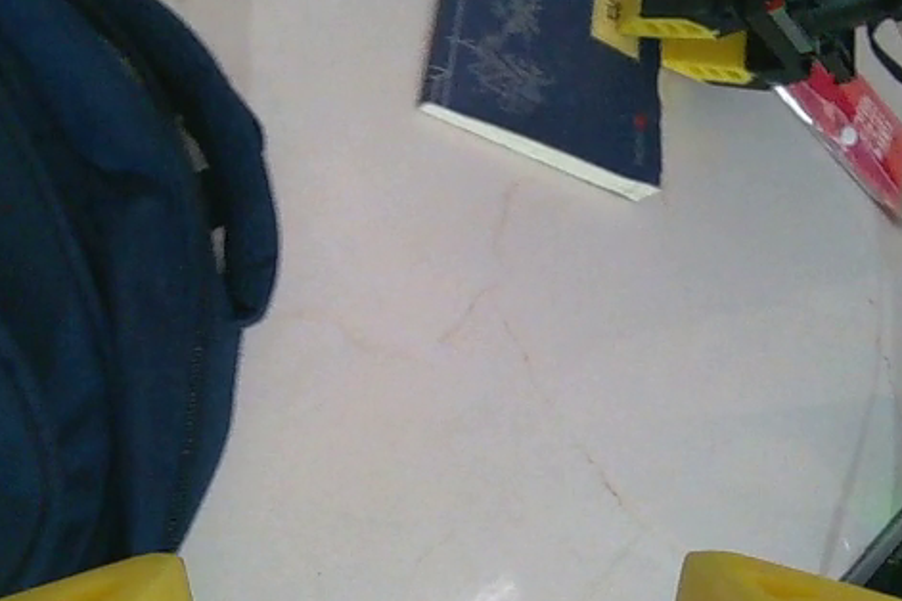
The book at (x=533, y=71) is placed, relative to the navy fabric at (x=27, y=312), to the right in this shot.
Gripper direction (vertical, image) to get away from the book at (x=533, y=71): down.
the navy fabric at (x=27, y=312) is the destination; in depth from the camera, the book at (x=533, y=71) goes closer
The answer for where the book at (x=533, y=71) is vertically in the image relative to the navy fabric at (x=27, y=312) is up.
